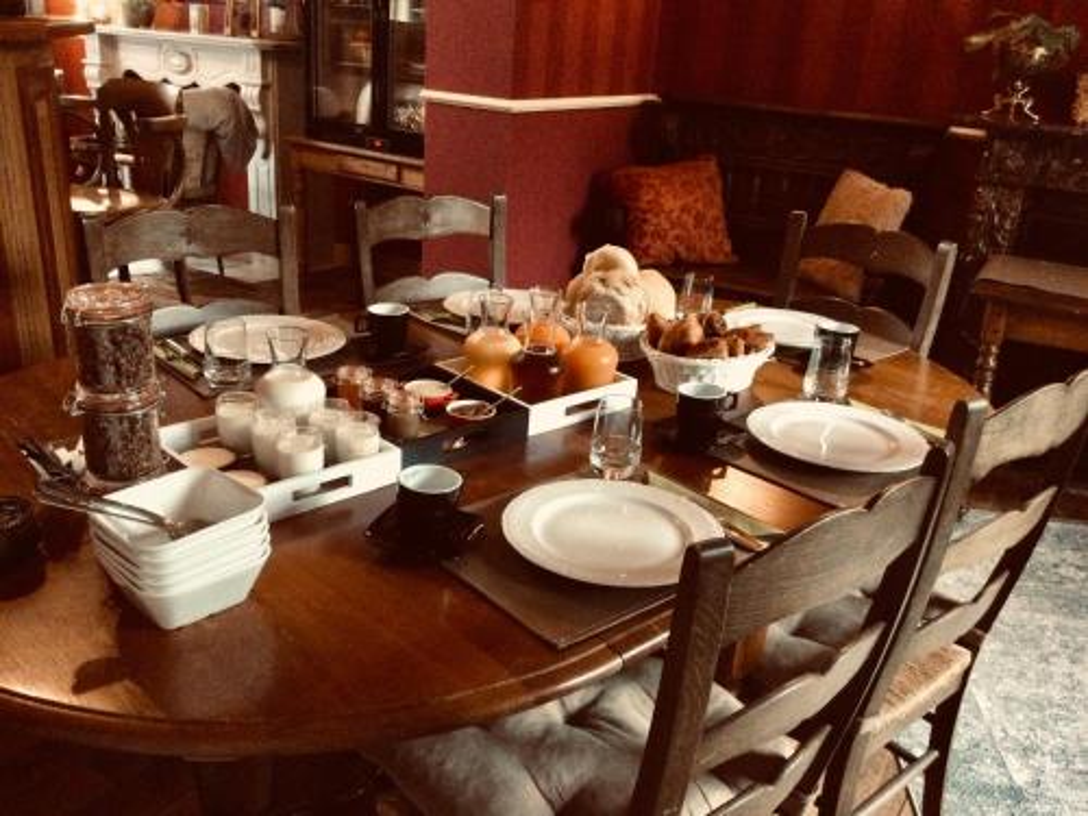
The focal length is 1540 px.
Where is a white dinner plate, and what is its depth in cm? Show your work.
Pixel: (606, 532)
Edges: (503, 523), (719, 536)
Size in the image = √((719 − 503)² + (536 − 523)²) = 216 px
Actual size ≈ 27.8 cm
Distance = focal length × actual size / size in the image = 1540 × 27.8 / 216 = 198.2 cm
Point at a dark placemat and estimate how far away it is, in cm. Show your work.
Pixel: (571, 597)
Edges: (475, 588), (775, 536)
Size in the image = √((775 − 475)² + (588 − 536)²) = 304 px
Actual size ≈ 36.5 cm
Distance = focal length × actual size / size in the image = 1540 × 36.5 / 304 = 184.9 cm
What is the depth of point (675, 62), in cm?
514.0
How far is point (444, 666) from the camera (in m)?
1.704
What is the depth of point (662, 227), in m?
4.609
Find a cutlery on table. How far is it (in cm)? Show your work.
Pixel: (114, 510)
Edges: (35, 490), (201, 529)
Size in the image = √((201 − 35)² + (529 − 490)²) = 171 px
Actual size ≈ 19.8 cm
Distance = focal length × actual size / size in the image = 1540 × 19.8 / 171 = 178.3 cm
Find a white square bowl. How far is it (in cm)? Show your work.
Pixel: (177, 573)
Edges: (103, 566), (266, 555)
Size in the image = √((266 − 103)² + (566 − 555)²) = 163 px
Actual size ≈ 18.0 cm
Distance = focal length × actual size / size in the image = 1540 × 18.0 / 163 = 170.1 cm
